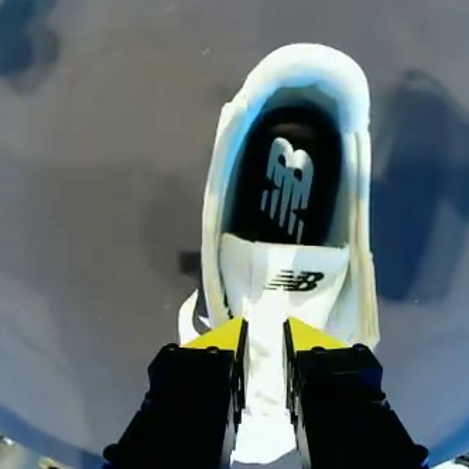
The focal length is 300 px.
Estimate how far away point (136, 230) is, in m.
0.208
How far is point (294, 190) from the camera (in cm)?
17.4
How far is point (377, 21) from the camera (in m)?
0.209
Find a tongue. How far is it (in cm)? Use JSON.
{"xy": [273, 281], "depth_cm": 11.5}
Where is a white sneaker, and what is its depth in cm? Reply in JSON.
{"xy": [286, 197], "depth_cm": 17.5}
